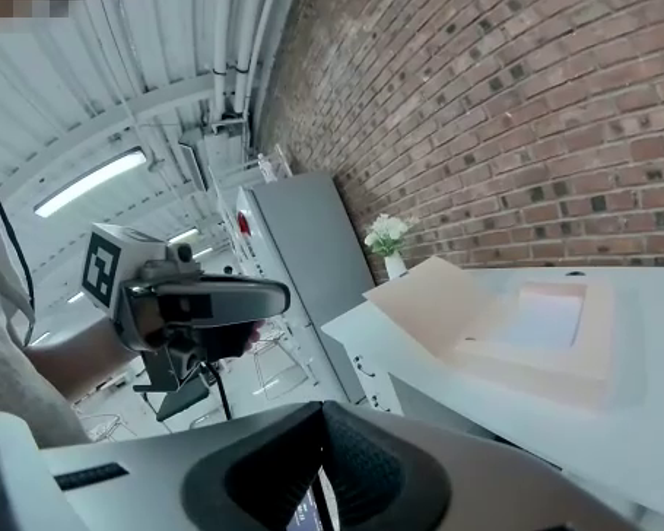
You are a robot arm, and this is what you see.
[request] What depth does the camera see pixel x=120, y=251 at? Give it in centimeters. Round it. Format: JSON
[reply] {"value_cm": 13}
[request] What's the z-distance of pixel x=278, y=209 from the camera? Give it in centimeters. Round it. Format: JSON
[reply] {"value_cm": 121}
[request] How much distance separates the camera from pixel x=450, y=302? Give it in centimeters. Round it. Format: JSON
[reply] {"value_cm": 52}
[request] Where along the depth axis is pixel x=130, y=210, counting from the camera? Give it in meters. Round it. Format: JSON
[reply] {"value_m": 3.01}
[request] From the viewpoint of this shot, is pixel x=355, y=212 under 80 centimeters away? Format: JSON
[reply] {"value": false}
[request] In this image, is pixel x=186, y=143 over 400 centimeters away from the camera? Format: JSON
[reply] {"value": false}
